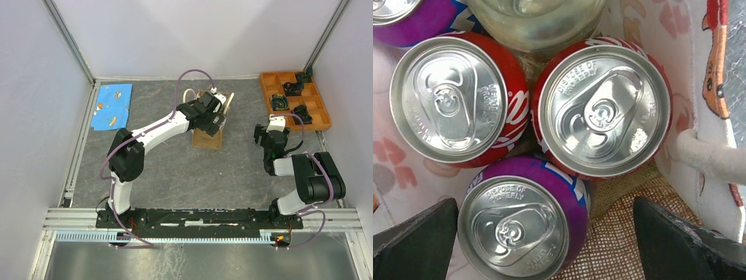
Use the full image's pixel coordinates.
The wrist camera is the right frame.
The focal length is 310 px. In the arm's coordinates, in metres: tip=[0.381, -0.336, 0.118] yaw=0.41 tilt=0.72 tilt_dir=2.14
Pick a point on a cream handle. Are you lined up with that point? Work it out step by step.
Cream handle: at (740, 160)
Spot straight below the gripper: (543, 202)
Gap right in the image ≈ 0.068 m
Gap up in the image ≈ 0.028 m
Image right, in the arm's axes = (cos(yaw), sin(yaw)) = (cos(0.41), sin(0.41)) = (0.917, 0.399)
Image up, in the arm's axes = (-sin(yaw), cos(yaw)) = (-0.399, 0.917)
Move = gap right × image right + gap up × image up = 0.068 × (0.917, 0.399) + 0.028 × (-0.399, 0.917) = (0.051, 0.053) m
Target = tip + move = (0.381, -0.336) + (0.051, 0.053) = (0.432, -0.283) m
Distance to move = √(0.051² + 0.053²) = 0.074 m
Lined up (within 0.02 m)? 0.074 ≥ 0.02, so no
